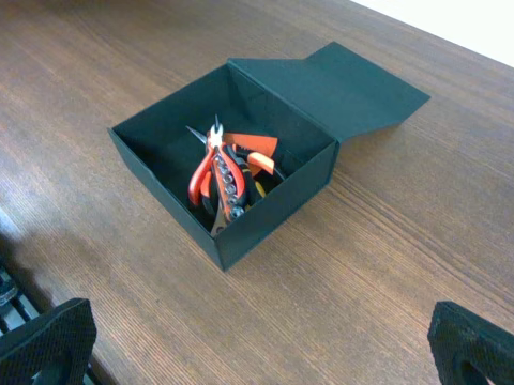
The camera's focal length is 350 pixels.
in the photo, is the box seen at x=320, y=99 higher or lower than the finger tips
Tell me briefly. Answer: In the photo, the box seen at x=320, y=99 appears higher than the finger tips.
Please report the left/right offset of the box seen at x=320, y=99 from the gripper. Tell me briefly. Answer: Roughly 3.0 inches right.
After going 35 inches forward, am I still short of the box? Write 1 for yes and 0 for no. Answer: 0
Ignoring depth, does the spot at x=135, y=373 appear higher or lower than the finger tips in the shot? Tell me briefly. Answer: The spot at x=135, y=373 is lower in the shot.
